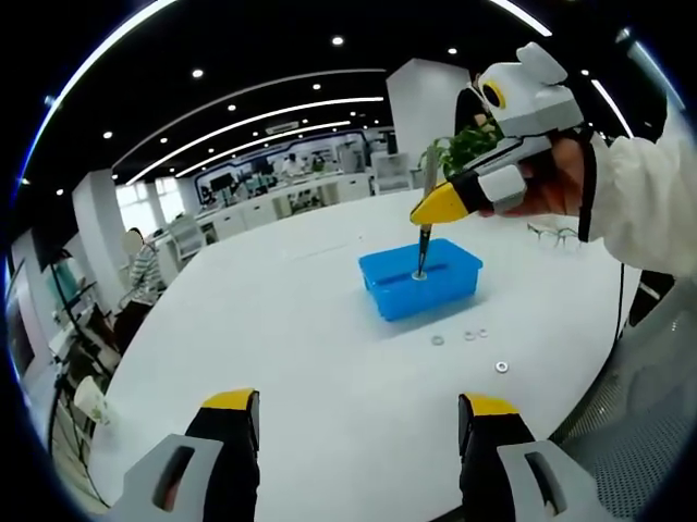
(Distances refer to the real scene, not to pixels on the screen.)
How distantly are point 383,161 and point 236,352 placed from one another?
2911 mm

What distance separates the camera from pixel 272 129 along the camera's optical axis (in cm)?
440.2

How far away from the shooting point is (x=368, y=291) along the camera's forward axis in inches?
15.12

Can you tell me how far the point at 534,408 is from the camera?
0.502 feet

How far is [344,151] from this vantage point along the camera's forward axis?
9.894 ft

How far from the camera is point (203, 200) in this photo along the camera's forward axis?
4.621m

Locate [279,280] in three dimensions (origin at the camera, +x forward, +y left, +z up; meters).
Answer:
(0.478, 0.177, 0.004)

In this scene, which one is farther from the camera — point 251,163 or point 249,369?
point 251,163

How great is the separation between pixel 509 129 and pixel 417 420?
27.3 cm

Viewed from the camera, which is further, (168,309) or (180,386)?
(168,309)

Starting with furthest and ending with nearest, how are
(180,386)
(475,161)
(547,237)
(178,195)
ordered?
(178,195) → (547,237) → (180,386) → (475,161)

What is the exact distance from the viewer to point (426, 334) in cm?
27.8

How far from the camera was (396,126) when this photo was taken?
10.237 feet

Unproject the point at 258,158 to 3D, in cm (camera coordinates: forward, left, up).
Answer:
(464.3, 250.6, 302.5)

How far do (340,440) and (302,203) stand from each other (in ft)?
15.104

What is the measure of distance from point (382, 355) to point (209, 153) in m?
6.537

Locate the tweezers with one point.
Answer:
(422, 245)

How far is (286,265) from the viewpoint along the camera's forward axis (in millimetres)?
537
